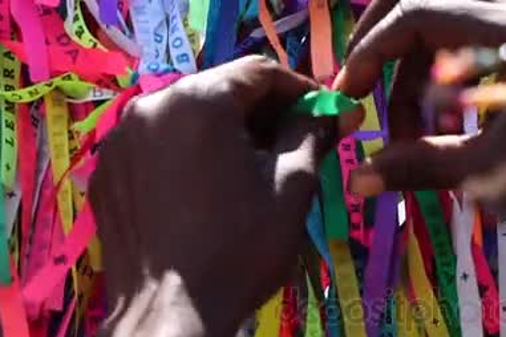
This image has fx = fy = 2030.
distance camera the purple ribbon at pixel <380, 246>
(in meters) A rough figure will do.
0.91m.
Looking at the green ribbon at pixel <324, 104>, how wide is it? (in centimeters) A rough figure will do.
1cm.
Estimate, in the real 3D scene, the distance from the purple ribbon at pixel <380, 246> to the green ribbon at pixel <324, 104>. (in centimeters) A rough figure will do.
9cm.
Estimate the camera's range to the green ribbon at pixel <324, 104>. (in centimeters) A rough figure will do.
84cm.
